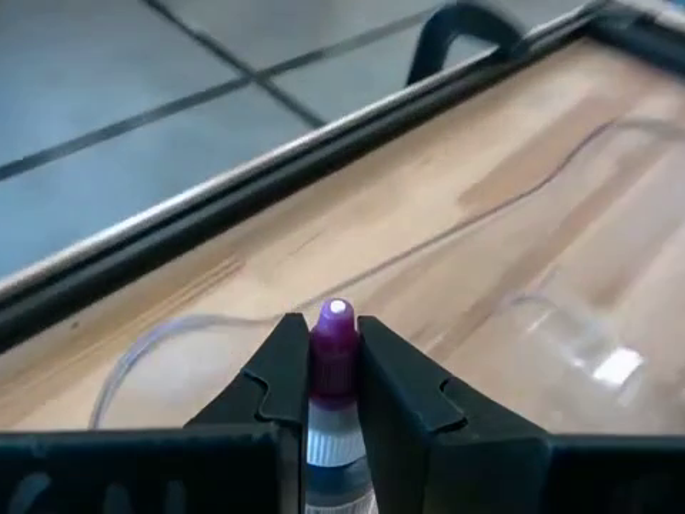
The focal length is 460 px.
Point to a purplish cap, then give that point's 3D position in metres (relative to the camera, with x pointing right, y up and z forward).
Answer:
(336,340), at (-0.001, -0.017, 0.094)

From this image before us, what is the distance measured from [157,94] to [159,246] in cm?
190.2

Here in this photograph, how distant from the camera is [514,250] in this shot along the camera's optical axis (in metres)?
0.29

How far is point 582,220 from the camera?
1.033ft

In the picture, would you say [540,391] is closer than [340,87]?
Yes

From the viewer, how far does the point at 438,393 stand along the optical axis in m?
0.07

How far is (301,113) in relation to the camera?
193.4cm

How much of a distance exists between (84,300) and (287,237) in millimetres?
116

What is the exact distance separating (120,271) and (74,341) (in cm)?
4.1

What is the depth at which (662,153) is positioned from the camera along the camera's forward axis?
0.38m

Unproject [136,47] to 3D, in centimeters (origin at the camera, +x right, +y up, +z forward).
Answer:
(-98.0, 99.6, 211.2)

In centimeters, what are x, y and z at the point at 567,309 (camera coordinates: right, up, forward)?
(12.3, -2.9, 26.6)

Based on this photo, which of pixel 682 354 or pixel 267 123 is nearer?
pixel 682 354

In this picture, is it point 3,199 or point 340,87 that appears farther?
point 340,87

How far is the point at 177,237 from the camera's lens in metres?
0.25

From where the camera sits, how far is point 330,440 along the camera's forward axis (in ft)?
0.33

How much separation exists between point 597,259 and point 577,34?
31.6cm

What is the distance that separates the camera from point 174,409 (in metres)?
0.20
